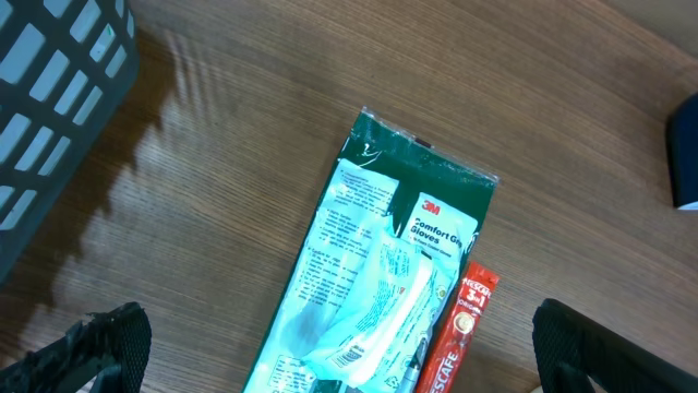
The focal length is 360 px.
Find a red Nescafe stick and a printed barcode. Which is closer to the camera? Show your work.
Red Nescafe stick: pixel (478, 284), depth ≈ 30.2 cm
Printed barcode: pixel (350, 356), depth ≈ 24.0 cm
Depths: 24.0 < 30.2
Closer to the camera: printed barcode
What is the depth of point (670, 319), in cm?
34.9
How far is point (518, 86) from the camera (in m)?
0.349
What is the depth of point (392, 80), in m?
0.323
